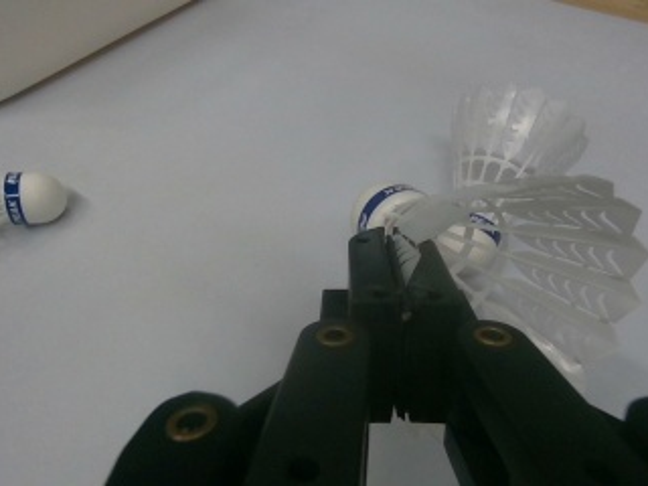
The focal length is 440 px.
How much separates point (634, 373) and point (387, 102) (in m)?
0.198

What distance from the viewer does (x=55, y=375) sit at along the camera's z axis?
0.606ft

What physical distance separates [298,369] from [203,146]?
222 millimetres

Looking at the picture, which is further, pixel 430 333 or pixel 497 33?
pixel 497 33

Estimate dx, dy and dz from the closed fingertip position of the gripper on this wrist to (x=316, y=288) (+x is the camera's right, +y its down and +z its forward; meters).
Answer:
(-0.017, 0.014, 0.090)

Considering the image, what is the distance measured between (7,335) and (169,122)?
14.7 centimetres

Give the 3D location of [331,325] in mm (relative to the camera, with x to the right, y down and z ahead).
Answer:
(1, 14, 76)

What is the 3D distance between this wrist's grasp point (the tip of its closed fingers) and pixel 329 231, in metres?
0.111

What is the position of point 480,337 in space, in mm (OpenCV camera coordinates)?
(26, 16, 71)

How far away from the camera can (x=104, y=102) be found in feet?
0.965

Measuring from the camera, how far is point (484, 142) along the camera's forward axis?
0.193 meters

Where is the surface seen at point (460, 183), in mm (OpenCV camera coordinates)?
(62, -27, 197)

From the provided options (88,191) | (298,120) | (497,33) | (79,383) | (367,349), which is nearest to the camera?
(367,349)

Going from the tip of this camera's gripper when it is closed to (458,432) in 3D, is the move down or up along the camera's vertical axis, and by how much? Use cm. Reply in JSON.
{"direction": "down", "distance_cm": 2.5}

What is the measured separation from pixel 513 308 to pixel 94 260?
191 mm

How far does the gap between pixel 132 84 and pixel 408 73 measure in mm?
188

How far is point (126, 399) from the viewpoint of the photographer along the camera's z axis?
0.580ft

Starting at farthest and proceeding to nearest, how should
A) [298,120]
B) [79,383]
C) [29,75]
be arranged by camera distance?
[29,75], [298,120], [79,383]

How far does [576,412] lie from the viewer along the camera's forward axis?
0.176 ft

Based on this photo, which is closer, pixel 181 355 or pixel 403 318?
pixel 403 318

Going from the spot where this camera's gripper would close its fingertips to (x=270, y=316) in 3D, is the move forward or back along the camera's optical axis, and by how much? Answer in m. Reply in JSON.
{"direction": "forward", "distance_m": 0.084}

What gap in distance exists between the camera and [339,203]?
232mm

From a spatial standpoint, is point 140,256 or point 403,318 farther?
point 140,256

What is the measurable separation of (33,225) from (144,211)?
2.22 inches

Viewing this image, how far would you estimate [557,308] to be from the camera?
14.2cm

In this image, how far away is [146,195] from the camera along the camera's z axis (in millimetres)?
243

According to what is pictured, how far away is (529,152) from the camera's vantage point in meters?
0.187
